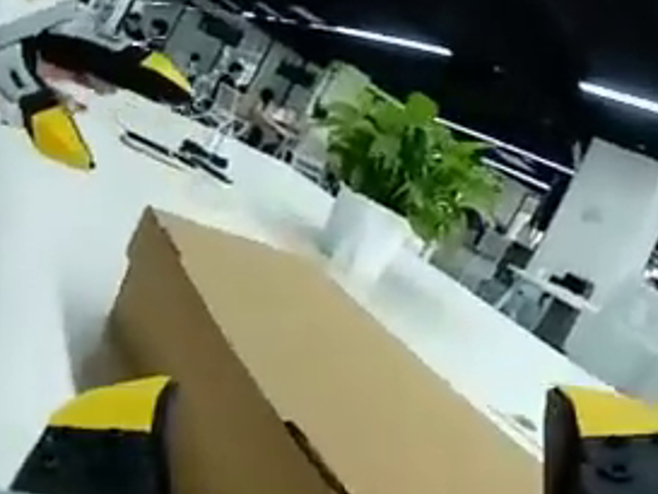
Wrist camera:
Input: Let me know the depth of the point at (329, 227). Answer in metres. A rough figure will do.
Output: 0.95 metres.
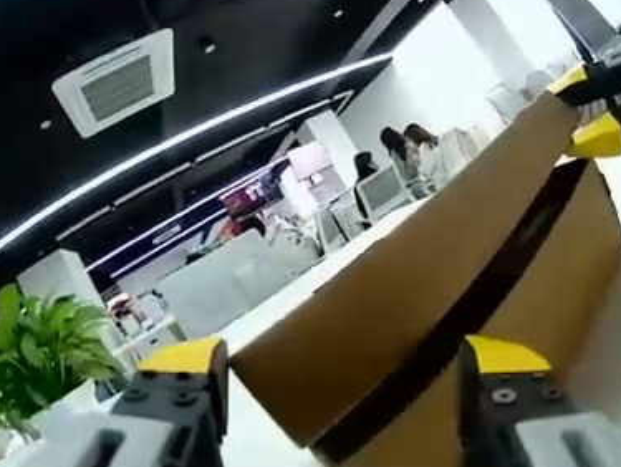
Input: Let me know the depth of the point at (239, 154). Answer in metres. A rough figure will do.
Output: 5.92 metres.
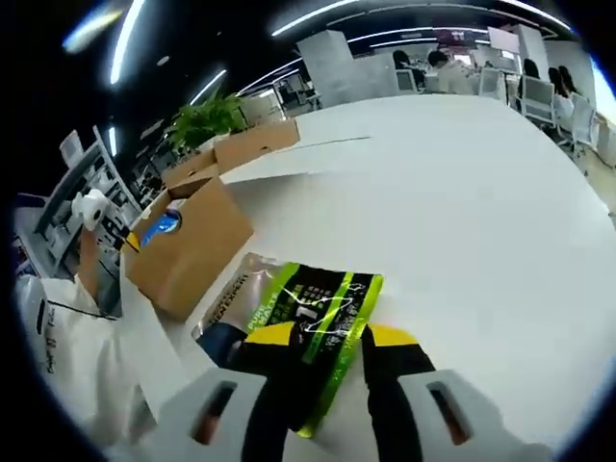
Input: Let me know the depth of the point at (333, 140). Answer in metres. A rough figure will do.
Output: 0.48 metres.
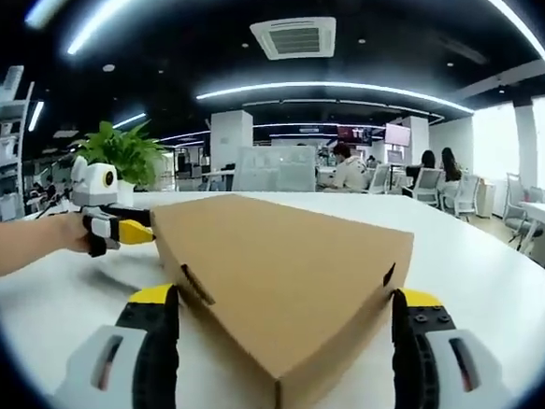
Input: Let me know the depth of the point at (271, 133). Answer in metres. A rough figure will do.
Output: 5.60 metres.
